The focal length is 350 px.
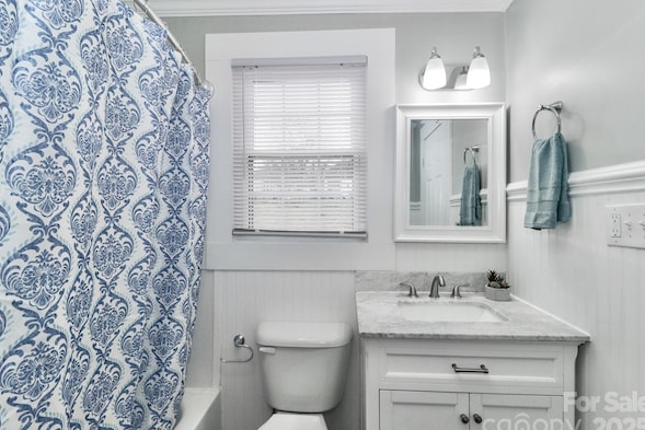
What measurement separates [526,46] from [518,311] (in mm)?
1197

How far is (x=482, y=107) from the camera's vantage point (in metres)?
1.79

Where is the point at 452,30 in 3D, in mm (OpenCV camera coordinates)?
(673, -953, 1846)

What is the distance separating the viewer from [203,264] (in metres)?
1.88

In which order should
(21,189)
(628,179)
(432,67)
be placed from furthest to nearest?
1. (432,67)
2. (628,179)
3. (21,189)

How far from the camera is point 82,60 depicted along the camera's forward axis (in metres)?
0.88

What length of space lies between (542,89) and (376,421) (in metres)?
1.48

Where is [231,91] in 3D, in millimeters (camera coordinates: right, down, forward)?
(-480, -653, 1896)

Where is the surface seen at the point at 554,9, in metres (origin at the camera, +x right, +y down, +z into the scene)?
(0.92, -0.82, 1.42)

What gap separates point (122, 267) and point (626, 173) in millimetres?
1495

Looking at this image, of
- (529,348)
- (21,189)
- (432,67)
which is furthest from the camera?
(432,67)

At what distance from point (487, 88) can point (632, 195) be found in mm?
1020

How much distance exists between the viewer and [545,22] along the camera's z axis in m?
1.48

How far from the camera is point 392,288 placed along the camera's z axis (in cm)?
183

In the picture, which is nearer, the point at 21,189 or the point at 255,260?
the point at 21,189

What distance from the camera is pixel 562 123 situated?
1349 millimetres

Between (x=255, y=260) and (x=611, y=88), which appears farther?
(x=255, y=260)

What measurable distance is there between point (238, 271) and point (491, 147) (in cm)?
145

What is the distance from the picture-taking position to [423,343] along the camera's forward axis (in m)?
1.25

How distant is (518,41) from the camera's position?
171 centimetres

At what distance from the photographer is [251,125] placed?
1.90 meters

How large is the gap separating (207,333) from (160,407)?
0.54m

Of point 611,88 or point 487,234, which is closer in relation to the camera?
point 611,88
